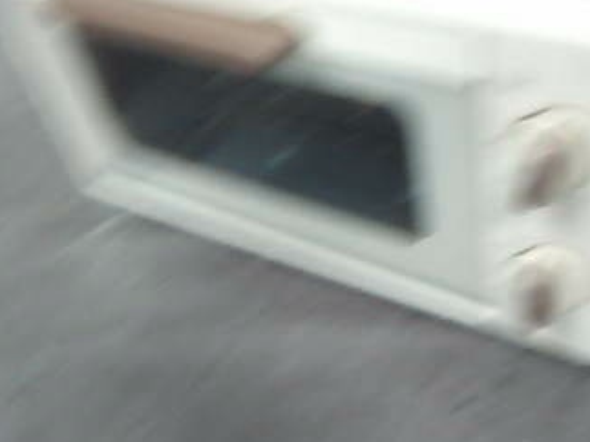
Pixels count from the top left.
The surface at (187, 28): more than 0.1 metres from the lens or not?
yes
Is it the surface at (88, 329) or the surface at (377, 189) that's closer to the camera?
the surface at (377, 189)
the camera and the surface at (192, 170) less than 0.2 metres apart?
no
For the surface at (466, 428) and the surface at (223, 225), which is farther from the camera?
the surface at (223, 225)
